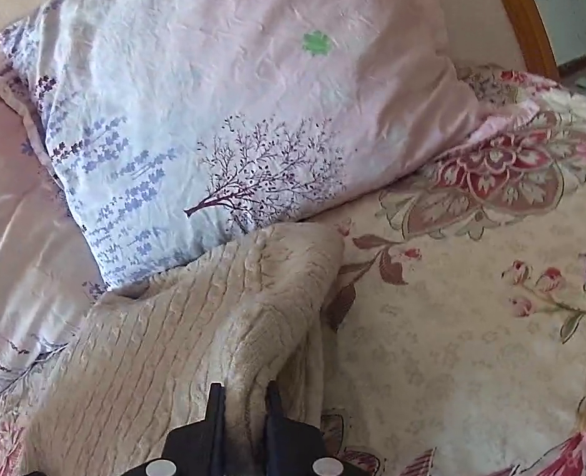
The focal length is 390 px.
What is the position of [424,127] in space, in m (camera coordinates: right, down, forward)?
(0.107, -0.092, 0.293)

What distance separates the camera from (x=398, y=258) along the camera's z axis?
0.246m

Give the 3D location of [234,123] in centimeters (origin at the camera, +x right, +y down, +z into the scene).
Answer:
(-4.4, -9.2, 29.8)

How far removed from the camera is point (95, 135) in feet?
1.093

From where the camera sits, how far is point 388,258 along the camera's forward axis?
251mm

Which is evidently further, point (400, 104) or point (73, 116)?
point (73, 116)

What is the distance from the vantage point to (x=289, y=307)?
0.511 ft

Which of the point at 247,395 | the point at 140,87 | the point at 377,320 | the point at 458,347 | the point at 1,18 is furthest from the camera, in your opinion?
the point at 1,18

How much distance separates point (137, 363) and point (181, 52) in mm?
253

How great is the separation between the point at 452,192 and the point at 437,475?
0.205 m

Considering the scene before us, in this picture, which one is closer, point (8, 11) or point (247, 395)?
point (247, 395)

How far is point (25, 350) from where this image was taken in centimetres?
40.1

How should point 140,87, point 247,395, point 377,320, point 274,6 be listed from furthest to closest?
1. point 140,87
2. point 274,6
3. point 377,320
4. point 247,395

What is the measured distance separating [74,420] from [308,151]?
257 mm

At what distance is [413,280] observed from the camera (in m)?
0.224

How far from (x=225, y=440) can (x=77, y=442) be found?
153 mm

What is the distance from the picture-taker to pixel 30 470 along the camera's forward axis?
0.622 ft

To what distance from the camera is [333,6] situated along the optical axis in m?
0.274

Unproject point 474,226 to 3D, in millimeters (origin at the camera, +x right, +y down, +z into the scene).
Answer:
(121, -11, 237)

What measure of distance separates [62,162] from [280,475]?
0.391 metres

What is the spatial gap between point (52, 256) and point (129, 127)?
0.615 ft

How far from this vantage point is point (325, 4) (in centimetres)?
27.4
